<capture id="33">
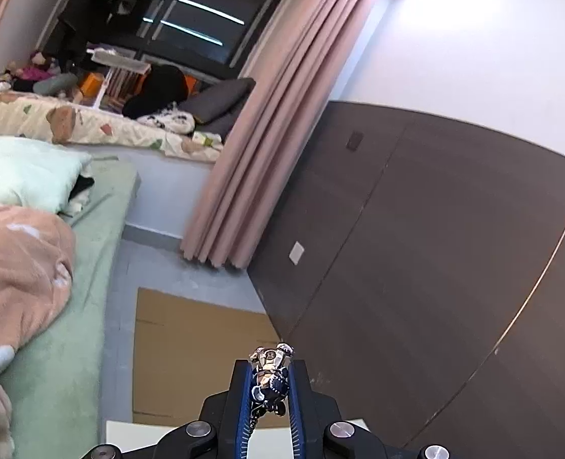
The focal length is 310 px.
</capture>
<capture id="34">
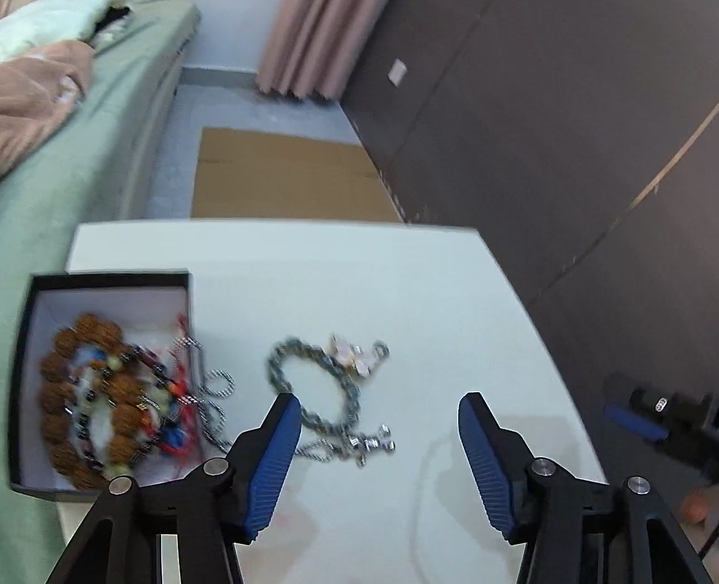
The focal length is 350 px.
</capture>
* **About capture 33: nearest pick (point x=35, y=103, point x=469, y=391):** point x=469, y=391
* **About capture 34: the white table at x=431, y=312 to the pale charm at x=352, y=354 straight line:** 4 in
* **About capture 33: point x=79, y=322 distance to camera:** 16 in
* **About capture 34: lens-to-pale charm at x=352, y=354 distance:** 10 in
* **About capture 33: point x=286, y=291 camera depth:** 59 in
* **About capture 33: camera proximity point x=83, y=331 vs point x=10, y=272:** point x=10, y=272
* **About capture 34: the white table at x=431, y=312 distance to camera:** 12 in
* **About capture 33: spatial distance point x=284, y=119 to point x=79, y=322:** 54 in
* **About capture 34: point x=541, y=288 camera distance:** 27 in
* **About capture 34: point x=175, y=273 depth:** 7 in
